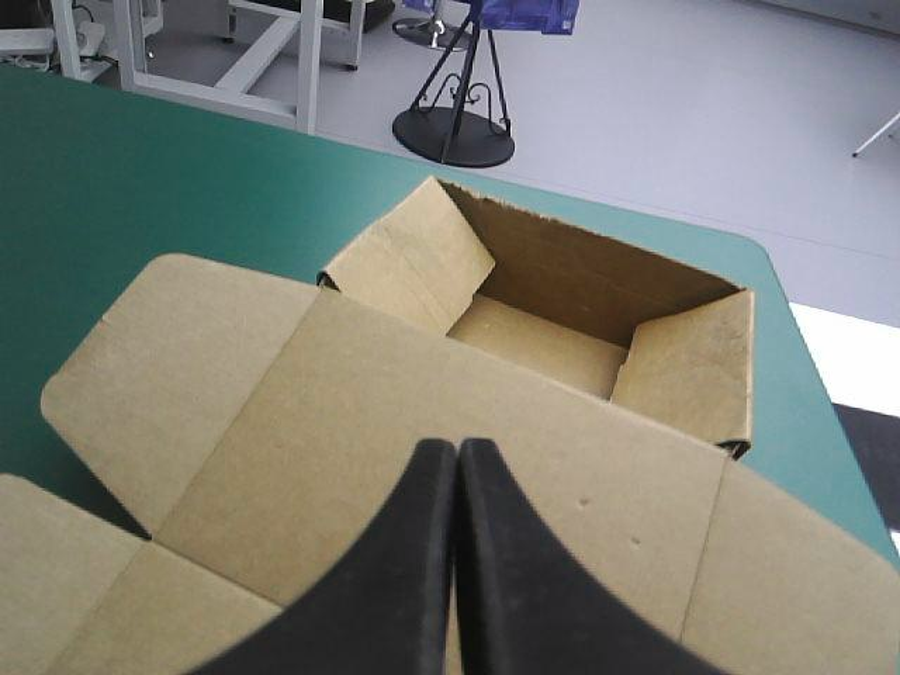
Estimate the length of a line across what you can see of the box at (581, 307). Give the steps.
Actual size ≈ 29.1 cm
Endpoints: (374, 223), (751, 376)
Size in the image = √((751 − 374)² + (376 − 223)²) = 407 px
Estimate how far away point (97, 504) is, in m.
0.42
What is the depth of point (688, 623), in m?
0.35
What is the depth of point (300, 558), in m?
0.37
